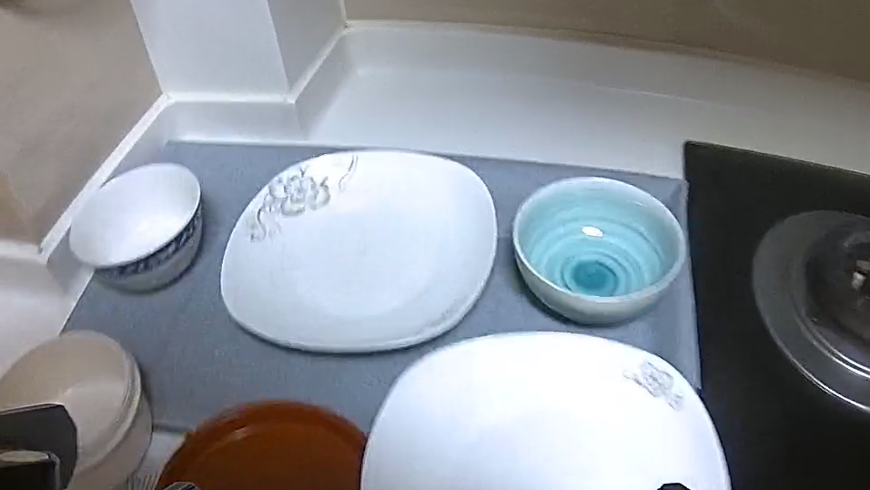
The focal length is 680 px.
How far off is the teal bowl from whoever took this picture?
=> About 0.504 m
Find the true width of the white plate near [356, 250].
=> About 0.206 m
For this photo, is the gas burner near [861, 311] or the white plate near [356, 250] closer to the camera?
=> The gas burner
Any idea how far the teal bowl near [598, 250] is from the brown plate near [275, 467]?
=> About 0.284 m
